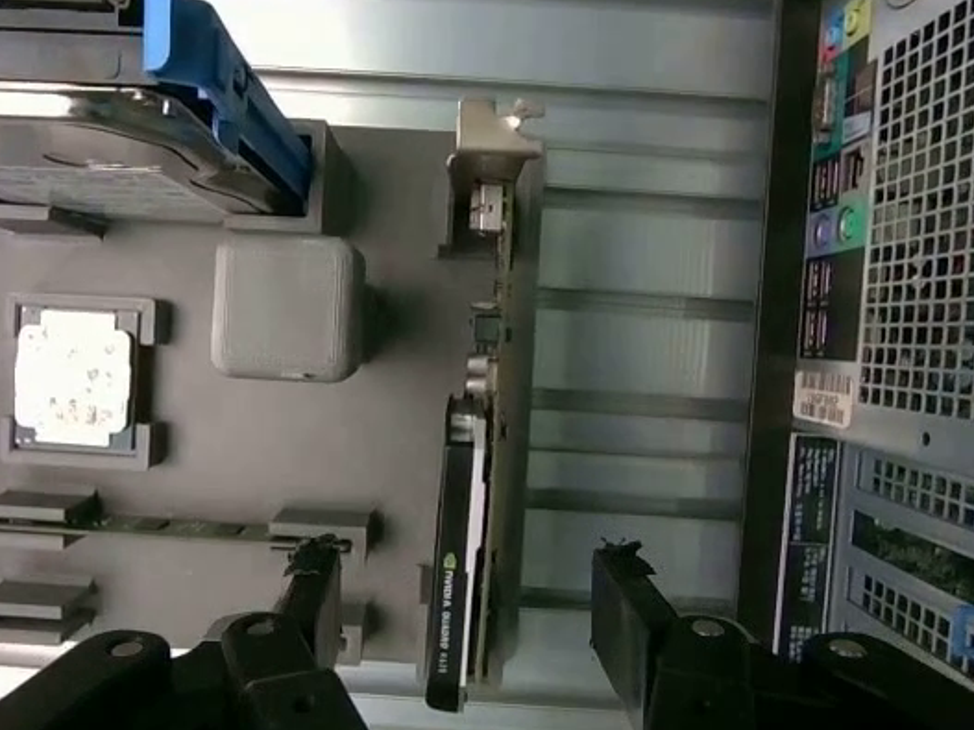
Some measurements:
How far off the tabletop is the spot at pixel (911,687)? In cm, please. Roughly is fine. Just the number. 20
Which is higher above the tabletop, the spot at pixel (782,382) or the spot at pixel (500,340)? spot at pixel (500,340)
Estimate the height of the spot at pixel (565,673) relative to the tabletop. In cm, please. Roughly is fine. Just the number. 0
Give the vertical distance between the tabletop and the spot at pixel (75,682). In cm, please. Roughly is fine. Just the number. 21
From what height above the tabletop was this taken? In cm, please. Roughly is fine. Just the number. 29
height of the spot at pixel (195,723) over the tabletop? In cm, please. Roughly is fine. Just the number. 20
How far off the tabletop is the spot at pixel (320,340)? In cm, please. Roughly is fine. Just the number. 15
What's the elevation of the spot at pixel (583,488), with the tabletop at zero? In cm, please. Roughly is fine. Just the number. 0
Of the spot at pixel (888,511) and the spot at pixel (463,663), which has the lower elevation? spot at pixel (888,511)
